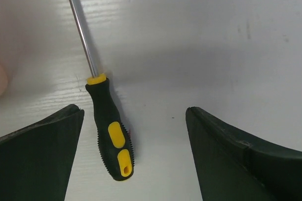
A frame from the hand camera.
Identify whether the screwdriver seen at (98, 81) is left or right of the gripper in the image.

Left.

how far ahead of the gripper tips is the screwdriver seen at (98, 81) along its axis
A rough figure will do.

0.04 m.

